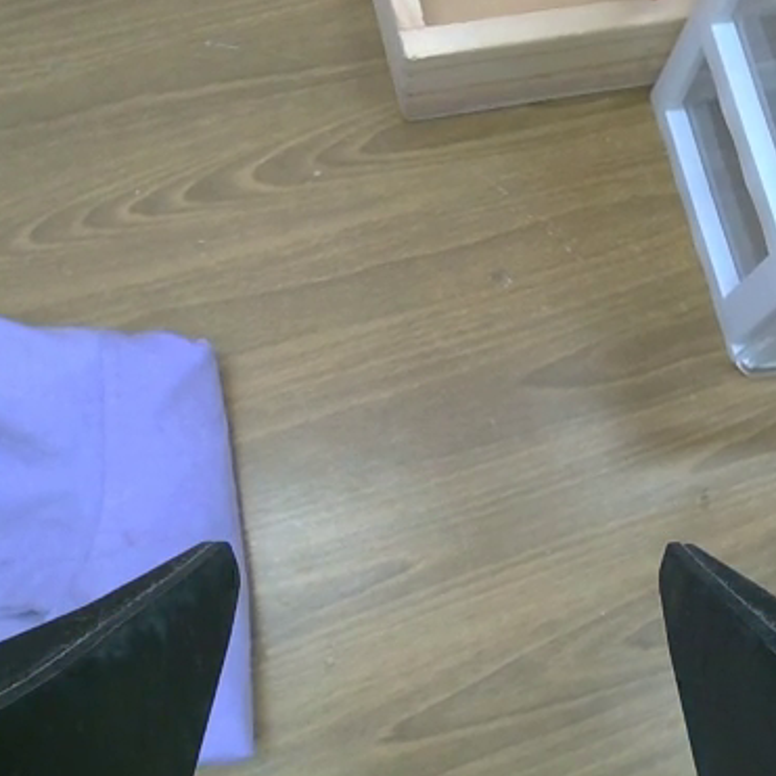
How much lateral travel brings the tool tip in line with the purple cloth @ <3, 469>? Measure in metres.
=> 0.194 m left
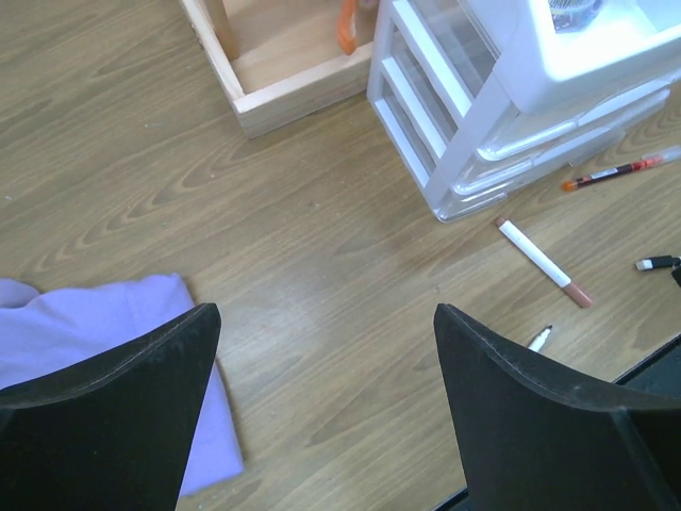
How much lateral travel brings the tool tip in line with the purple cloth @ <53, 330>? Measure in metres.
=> 0.238 m left
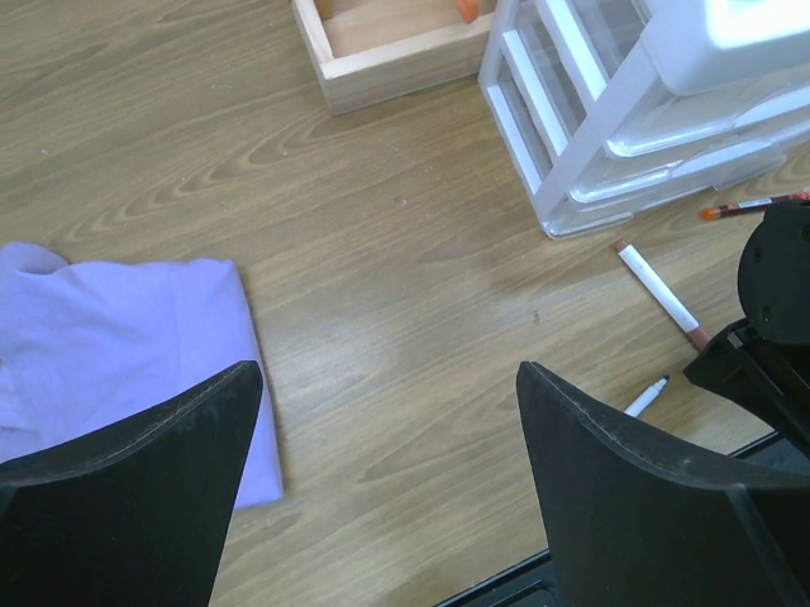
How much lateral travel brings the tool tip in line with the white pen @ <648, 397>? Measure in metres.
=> 0.198 m right
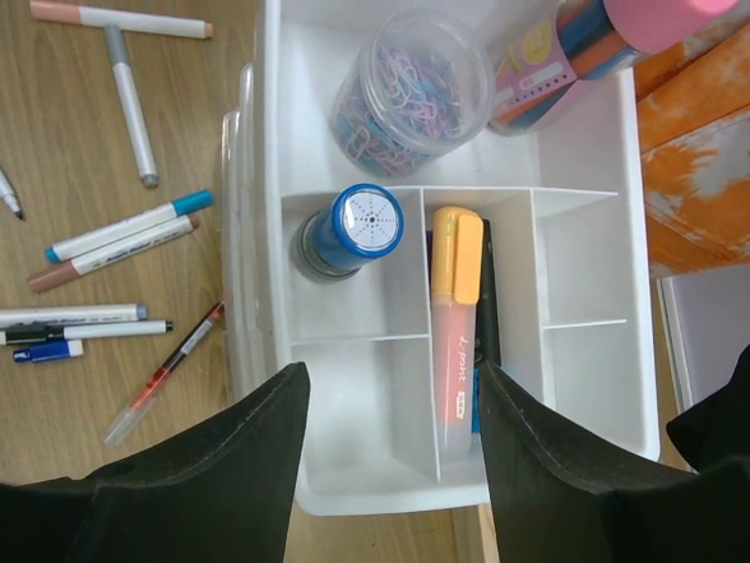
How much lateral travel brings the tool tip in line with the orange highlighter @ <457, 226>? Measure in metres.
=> 0.027 m right
